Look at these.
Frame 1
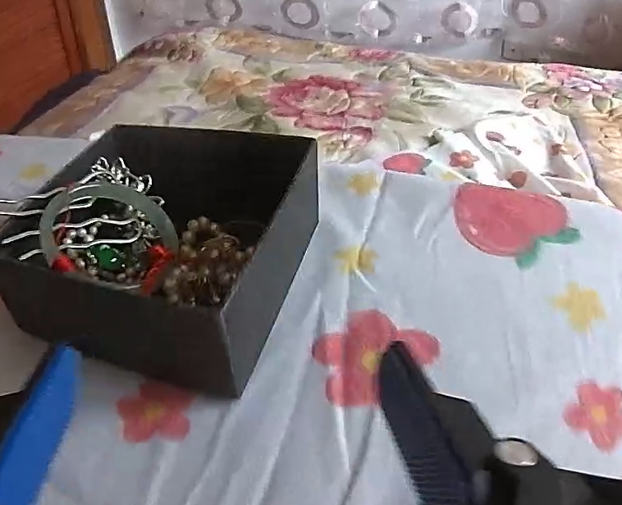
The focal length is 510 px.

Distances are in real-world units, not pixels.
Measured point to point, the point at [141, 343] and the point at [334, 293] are 101mm apart.
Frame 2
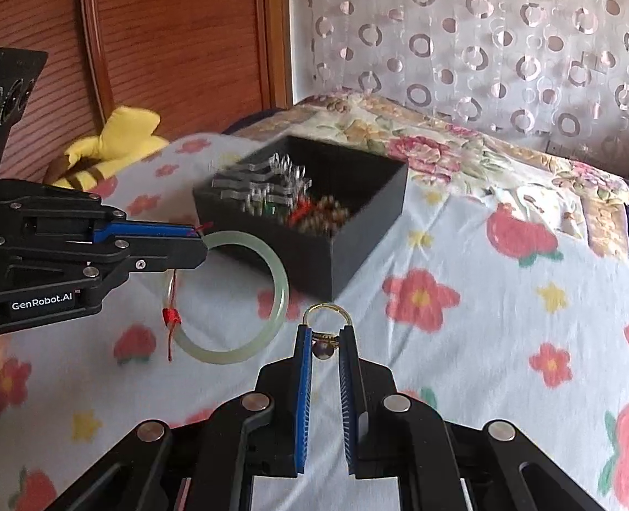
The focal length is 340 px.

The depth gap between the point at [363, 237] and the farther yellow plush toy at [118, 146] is 402mm.
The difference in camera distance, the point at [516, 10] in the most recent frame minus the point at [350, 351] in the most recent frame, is 1096mm.
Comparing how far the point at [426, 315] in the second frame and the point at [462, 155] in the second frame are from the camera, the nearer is the point at [426, 315] in the second frame.
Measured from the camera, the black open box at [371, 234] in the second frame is 246mm away.
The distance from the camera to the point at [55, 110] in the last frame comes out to 621mm.
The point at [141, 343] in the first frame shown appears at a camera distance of 195mm.
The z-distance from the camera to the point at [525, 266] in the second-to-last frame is 263mm.
